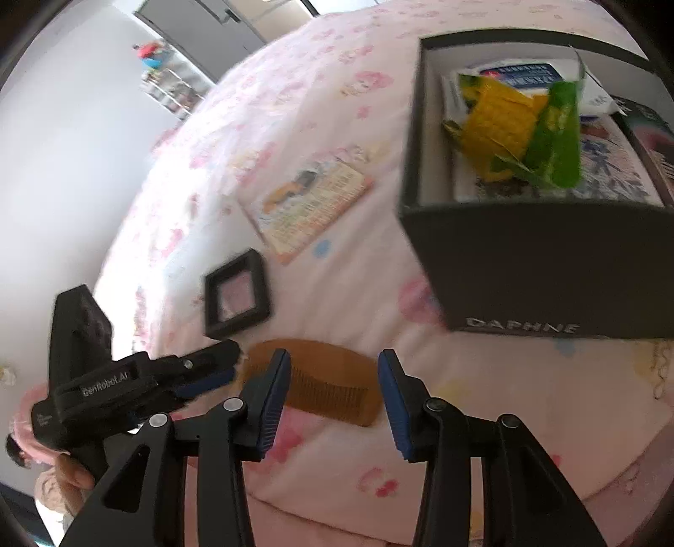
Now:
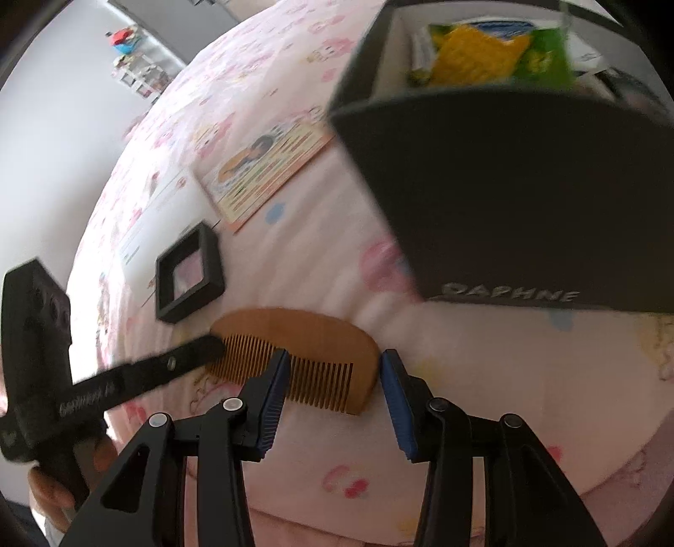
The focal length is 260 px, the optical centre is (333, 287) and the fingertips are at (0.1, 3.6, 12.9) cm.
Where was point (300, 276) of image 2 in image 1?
[346, 308]
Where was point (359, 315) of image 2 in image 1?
[396, 343]
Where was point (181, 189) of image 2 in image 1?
[228, 216]
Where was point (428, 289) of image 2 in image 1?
[454, 322]
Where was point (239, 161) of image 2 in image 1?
[283, 194]
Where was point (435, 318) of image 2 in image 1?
[460, 346]
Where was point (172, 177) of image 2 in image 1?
[214, 202]
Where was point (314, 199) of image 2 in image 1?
[359, 238]
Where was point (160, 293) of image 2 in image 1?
[208, 312]
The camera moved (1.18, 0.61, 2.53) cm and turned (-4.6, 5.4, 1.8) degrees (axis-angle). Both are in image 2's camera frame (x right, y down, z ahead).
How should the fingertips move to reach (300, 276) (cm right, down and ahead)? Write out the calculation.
Same point in image 1: (346, 308)
Lens distortion: small
Corrected for the turn = (346, 308) rotated by (4.6, -5.4, -1.8) degrees = (322, 287)
Shift in x = 322 - 300 = 22 px
Pixels from centre = 322 - 333 = -11 px
Depth = (focal length × move right - pixels from centre × move ahead) / shift = (260 × 1.18 - (-11) × 2.53) / 22 = (306.8 - (-27.83)) / 22 = 334.63 / 22 = 15.2 cm
Right of the camera = (x - centre x) × depth / focal length = (300 - 333) × 15.2 / 260 = -1.9 cm
Down from the camera = (y - centre y) × depth / focal length = (276 - 287) × 15.2 / 260 = -0.6 cm
From the fingertips = (right, down, depth) - fingertips = (-1.9, -0.6, 15.2) - (0.1, 3.6, 12.9) = (-2.0, -4.2, 2.3) cm
If I closed now, would that point be between the fingertips? no
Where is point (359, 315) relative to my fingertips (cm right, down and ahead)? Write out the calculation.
Same point in image 1: (396, 343)
Lens distortion: too large to triangulate
Depth by eye ≈ 13.4 cm
Right of the camera = (x - centre x) × depth / focal length = (359 - 333) × 13.4 / 260 = 1.3 cm
Down from the camera = (y - centre y) × depth / focal length = (315 - 287) × 13.4 / 260 = 1.4 cm
From the fingertips = (right, down, depth) - fingertips = (1.3, 1.4, 13.4) - (0.1, 3.6, 12.9) = (1.2, -2.2, 0.5) cm
If I closed now, would that point be between the fingertips? no
